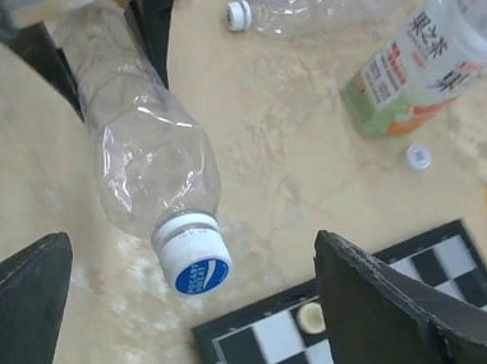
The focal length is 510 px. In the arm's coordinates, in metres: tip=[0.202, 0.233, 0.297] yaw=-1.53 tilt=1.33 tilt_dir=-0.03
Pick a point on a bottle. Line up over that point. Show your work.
Bottle: at (148, 145)
Spot straight below the gripper: (102, 355)
Offset right in the picture ~ -0.003 m
Offset up in the picture ~ 0.074 m
Picture right, in the arm's axes = (cos(yaw), sin(yaw)) = (cos(-1.53), sin(-1.53)) = (0.041, -0.999)
Picture up, in the arm's axes = (-sin(yaw), cos(yaw)) = (0.999, 0.041)
Move = offset right * picture right + offset up * picture up = -0.003 * (0.041, -0.999) + 0.074 * (0.999, 0.041) = (0.074, 0.006) m
Target = tip + move = (0.202, 0.233) + (0.074, 0.006) = (0.276, 0.239) m
Distance to move = sqrt(0.074**2 + 0.006**2) = 0.074 m
Already lined up (within 0.02 m)? 0.074 >= 0.02, so no
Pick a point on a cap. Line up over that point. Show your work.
Cap: at (194, 259)
Spot straight below the gripper: (102, 355)
Offset right in the picture ~ 0.017 m
Offset up in the picture ~ 0.013 m
Picture right, in the arm's axes = (cos(yaw), sin(yaw)) = (cos(-1.53), sin(-1.53)) = (0.041, -0.999)
Picture up, in the arm's axes = (-sin(yaw), cos(yaw)) = (0.999, 0.041)
Move = offset right * picture right + offset up * picture up = 0.017 * (0.041, -0.999) + 0.013 * (0.999, 0.041) = (0.014, -0.016) m
Target = tip + move = (0.202, 0.233) + (0.014, -0.016) = (0.216, 0.217) m
Distance to move = sqrt(0.014**2 + (-0.016)**2) = 0.021 m
Already lined up (within 0.02 m)? 0.021 >= 0.02, so no
